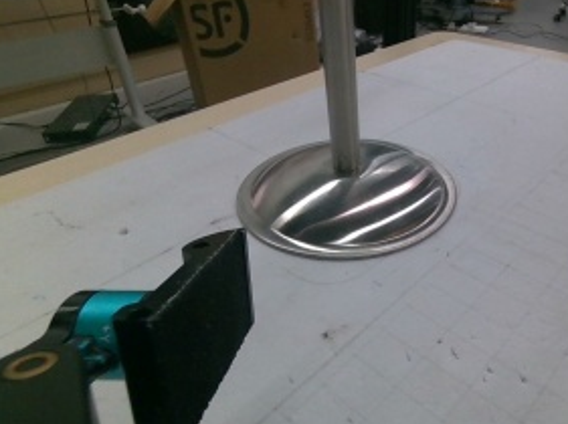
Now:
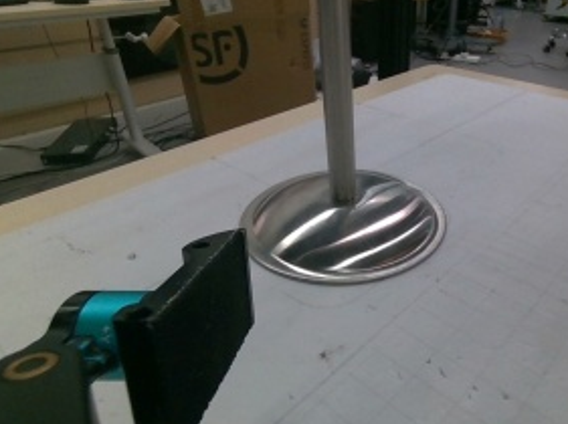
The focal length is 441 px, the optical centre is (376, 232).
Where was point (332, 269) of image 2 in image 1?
[336, 243]
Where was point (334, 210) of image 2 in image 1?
[337, 182]
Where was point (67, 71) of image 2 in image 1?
[65, 45]
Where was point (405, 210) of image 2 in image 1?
[413, 181]
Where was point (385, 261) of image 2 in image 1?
[391, 235]
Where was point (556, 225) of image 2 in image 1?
out of view
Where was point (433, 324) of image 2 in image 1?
[444, 301]
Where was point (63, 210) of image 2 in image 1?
[53, 184]
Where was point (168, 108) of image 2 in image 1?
[170, 83]
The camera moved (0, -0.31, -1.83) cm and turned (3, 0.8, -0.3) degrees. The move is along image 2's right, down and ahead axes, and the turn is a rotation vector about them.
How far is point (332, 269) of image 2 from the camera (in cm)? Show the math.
In image 1: (336, 243)
Lens distortion: small
With the camera's turn undone = (336, 243) rotated by (-3, -0.8, 0.3) degrees = (330, 266)
Parallax in y = 266 - 269 = -3 px, too small to triangulate
Depth ≈ 27.2 cm
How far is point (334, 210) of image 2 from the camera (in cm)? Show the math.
In image 1: (337, 182)
Lens distortion: small
With the camera's turn undone = (337, 182) rotated by (-3, -0.8, 0.3) degrees = (331, 205)
Parallax in y = 205 - 210 = -5 px, too small to triangulate
Depth ≈ 32.3 cm
